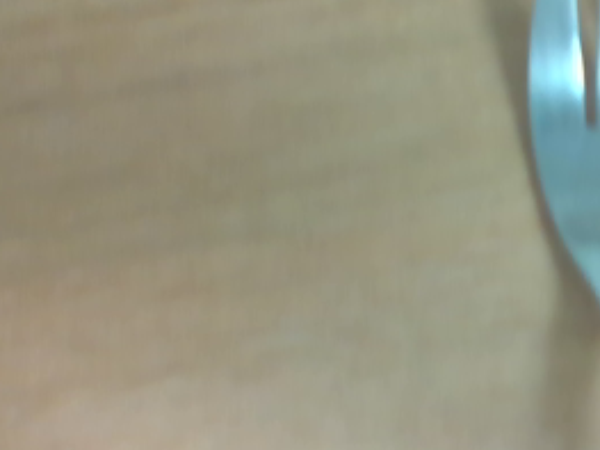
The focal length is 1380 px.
[request] What's the camera depth reading for pixel (359, 320)? Answer in a sentence.
[reply] Along the camera's viewing axis, pixel (359, 320) is 19.4 cm out.
[request] Guess how far pixel (222, 352) is from the lens. Answer in a sentence.
[reply] The distance from the camera to pixel (222, 352) is 19.6 cm.
[request] Please tell me the depth of pixel (409, 199) as seen from the camera. Answer in a sentence.
[reply] The distance between the lens and pixel (409, 199) is 19.5 cm.
[request] camera to pixel (357, 42) distance pls
Answer in a sentence.
[reply] The camera's distance to pixel (357, 42) comes out to 19.8 cm.
